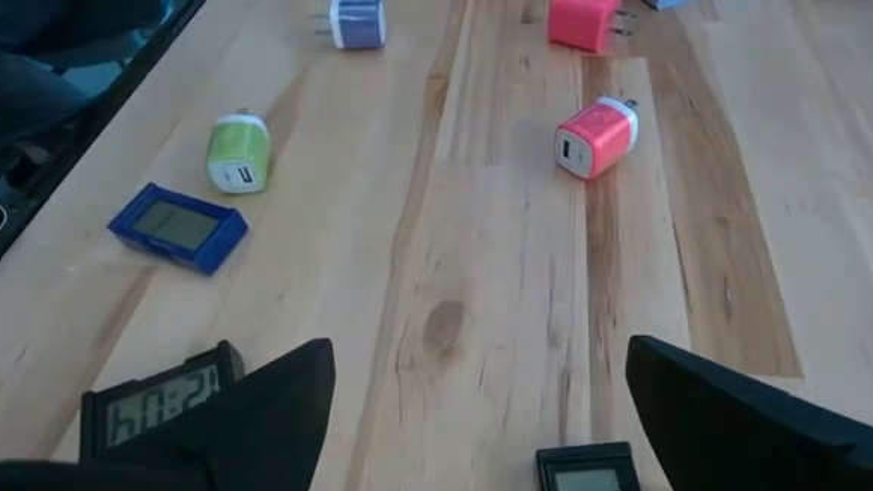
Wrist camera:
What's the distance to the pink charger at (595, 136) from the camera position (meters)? The depth is 0.253 meters.
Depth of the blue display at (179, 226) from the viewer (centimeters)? Its depth is about 25.6 centimeters.
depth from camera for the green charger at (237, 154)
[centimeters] That's 26.4 centimeters.
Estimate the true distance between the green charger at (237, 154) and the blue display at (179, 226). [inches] About 1.9 inches apart.
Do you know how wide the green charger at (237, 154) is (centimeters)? My estimate is 3.2 centimeters.
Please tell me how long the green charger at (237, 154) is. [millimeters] Maybe 47 millimeters.
